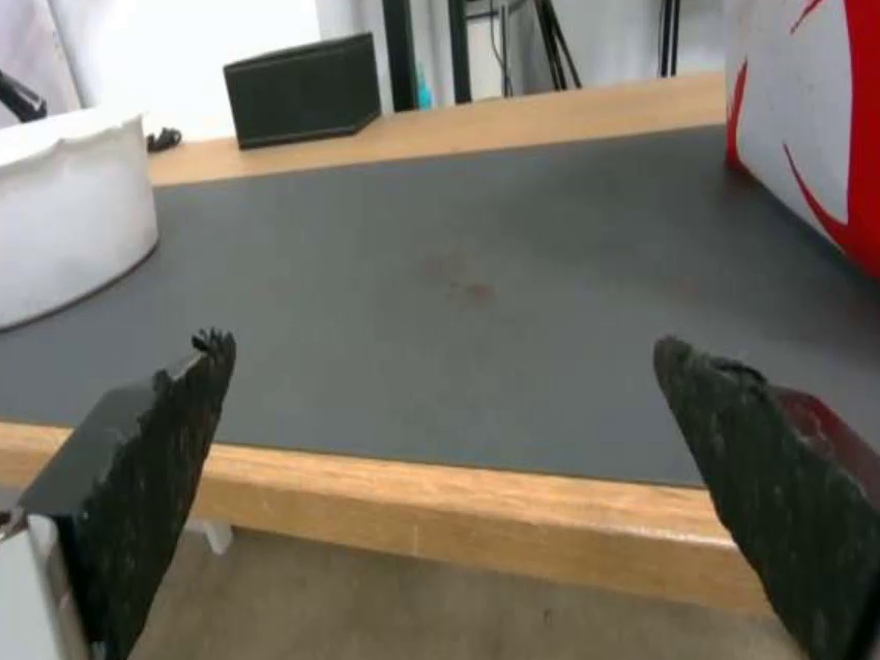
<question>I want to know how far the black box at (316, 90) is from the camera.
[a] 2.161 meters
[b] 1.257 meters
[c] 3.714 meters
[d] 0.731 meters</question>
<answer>d</answer>
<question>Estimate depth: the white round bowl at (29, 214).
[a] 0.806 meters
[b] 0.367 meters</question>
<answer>b</answer>
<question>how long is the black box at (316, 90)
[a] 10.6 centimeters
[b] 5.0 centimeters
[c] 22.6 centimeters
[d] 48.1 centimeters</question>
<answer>c</answer>
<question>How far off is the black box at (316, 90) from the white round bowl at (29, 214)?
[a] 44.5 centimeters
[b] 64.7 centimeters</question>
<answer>a</answer>
